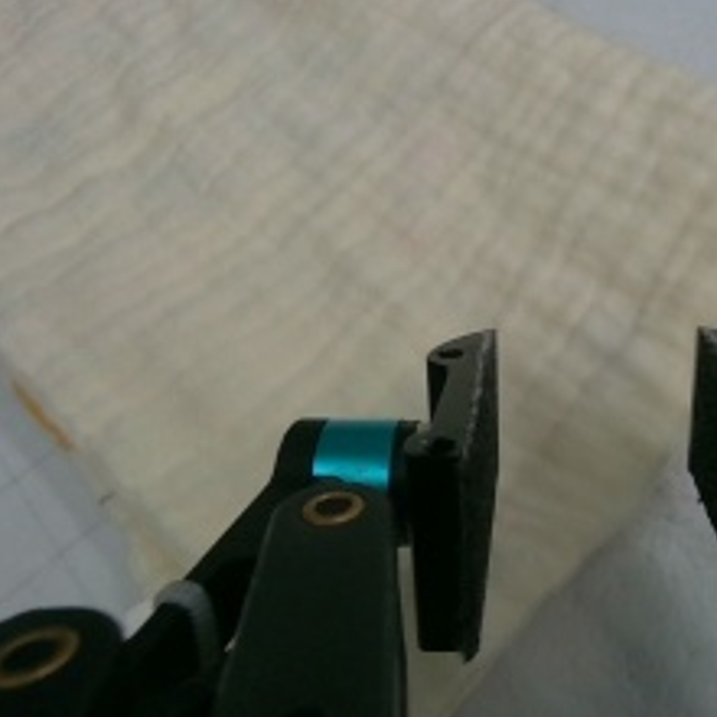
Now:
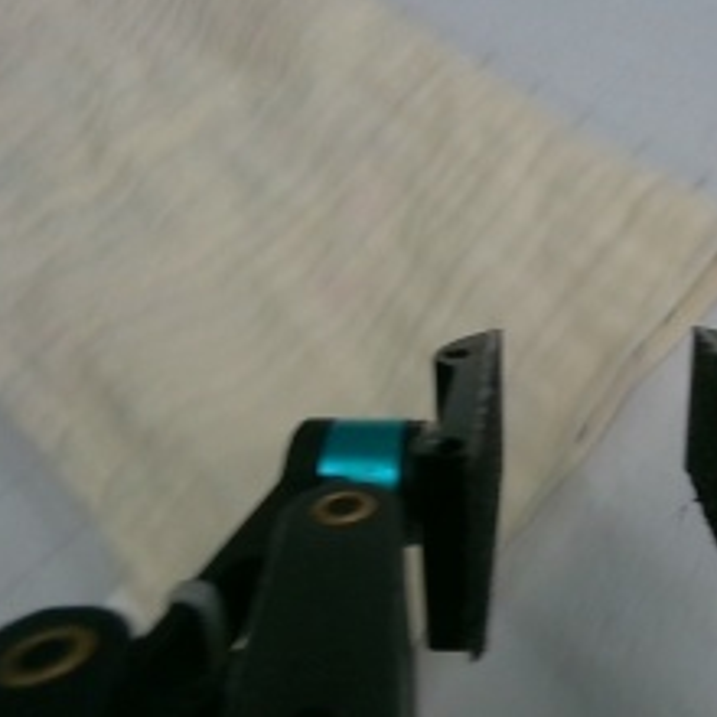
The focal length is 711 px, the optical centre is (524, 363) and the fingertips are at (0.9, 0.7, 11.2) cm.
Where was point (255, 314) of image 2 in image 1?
[322, 275]
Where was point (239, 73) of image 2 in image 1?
[283, 22]
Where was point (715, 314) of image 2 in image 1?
out of view
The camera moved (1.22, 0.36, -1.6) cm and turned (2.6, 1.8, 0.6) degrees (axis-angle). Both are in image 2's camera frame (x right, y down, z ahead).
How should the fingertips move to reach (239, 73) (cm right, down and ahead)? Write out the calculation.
Same point in image 1: (283, 22)
Lens distortion: small
Corrected for the turn = (283, 22) rotated by (-2.6, -1.8, -0.6) degrees = (260, 60)
Parallax in x = 260 − 239 = 21 px
Pixels from centre = 260 − 524 = -264 px
Depth = (focal length × move right − pixels from centre × move ahead) ÷ parallax = (711 × 1.22 − (-264) × (-1.6)) ÷ 21 = (867.42 − 422.4) ÷ 21 = 445.02 ÷ 21 = 21.2 cm
Right of the camera = (x − centre x) × depth ÷ focal length = (239 − 524) × 21.2 ÷ 711 = -8.5 cm
Down from the camera = (y − centre y) × depth ÷ focal length = (73 − 363) × 21.2 ÷ 711 = -8.6 cm
From the fingertips = (right, down, depth) − fingertips = (-8.5, -8.6, 21.2) − (0.9, 0.7, 11.2) = (-9.4, -9.3, 10.0) cm
Is that point where the fingertips would close? no
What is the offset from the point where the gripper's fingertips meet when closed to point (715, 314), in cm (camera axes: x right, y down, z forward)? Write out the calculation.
Same point in image 1: out of view, so can't triangulate
Depth by eye ≈ 16.1 cm
Right of the camera = (x − centre x) × depth ÷ focal length = (715 − 524) × 16.1 ÷ 711 = 4.3 cm
Down from the camera = (y − centre y) × depth ÷ focal length = (314 − 363) × 16.1 ÷ 711 = -1.1 cm
From the fingertips = (right, down, depth) − fingertips = (4.3, -1.1, 16.1) − (0.9, 0.7, 11.2) = (3.4, -1.8, 4.9) cm
Is that point where the fingertips would close? no
